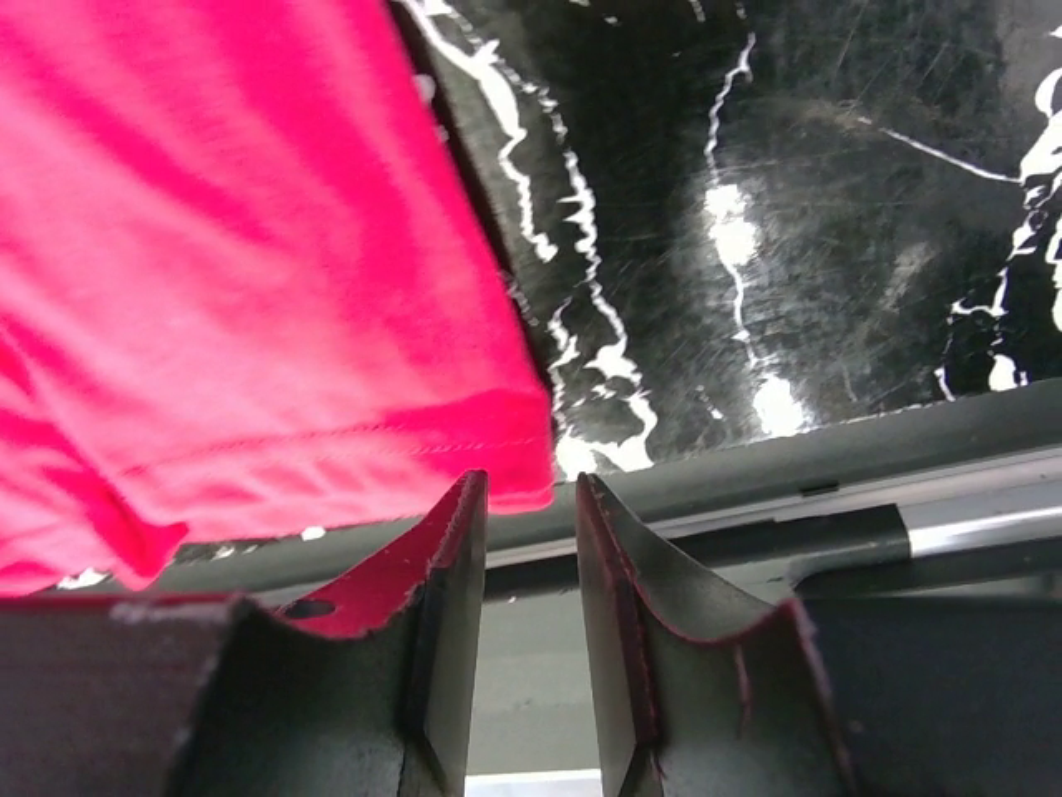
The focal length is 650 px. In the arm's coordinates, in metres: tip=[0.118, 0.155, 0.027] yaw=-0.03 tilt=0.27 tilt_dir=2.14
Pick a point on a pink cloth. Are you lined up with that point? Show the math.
Pink cloth: pixel (259, 331)
Spot straight below the gripper: (539, 447)
Gap right in the image ≈ -0.066 m
Gap up in the image ≈ 0.028 m
Image right, in the arm's axes = (cos(yaw), sin(yaw)) = (cos(-0.03), sin(-0.03)) = (1.000, -0.030)
Image up, in the arm's axes = (-sin(yaw), cos(yaw)) = (0.030, 1.000)
Move = gap right · image right + gap up · image up = -0.066 · (1.000, -0.030) + 0.028 · (0.030, 1.000) = (-0.065, 0.030) m
Goal = tip + move = (0.118, 0.155) + (-0.065, 0.030) = (0.053, 0.185) m
Length of the move = √((-0.065)² + 0.030²) = 0.072 m
Lined up (within 0.02 m)? 0.072 ≥ 0.02, so no
